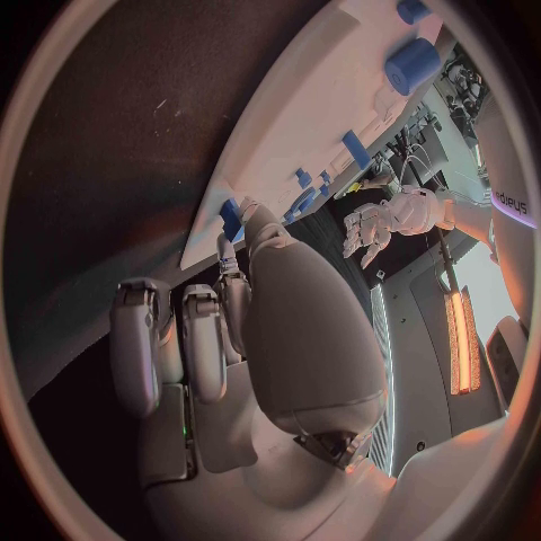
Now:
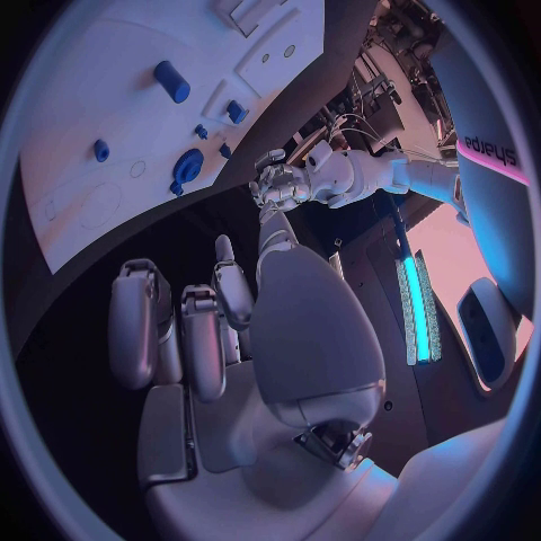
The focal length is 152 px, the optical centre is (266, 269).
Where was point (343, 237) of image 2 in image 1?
[386, 269]
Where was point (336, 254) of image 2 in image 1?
[378, 286]
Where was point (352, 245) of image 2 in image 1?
[395, 278]
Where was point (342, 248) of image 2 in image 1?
[384, 281]
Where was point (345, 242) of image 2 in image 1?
[388, 275]
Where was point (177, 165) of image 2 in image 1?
[297, 198]
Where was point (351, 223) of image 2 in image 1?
[394, 255]
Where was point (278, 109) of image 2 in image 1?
hidden
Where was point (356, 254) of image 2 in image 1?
[399, 287]
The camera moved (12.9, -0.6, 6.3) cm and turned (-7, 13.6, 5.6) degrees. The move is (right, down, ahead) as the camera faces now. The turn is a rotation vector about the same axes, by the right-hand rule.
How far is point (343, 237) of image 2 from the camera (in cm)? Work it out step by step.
Same point in image 1: (386, 269)
Lens distortion: too large to triangulate
Depth by eye ~ 262.9 cm
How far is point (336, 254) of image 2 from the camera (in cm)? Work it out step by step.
Same point in image 1: (378, 286)
Lens distortion: too large to triangulate
Depth by eye ~ 265.1 cm
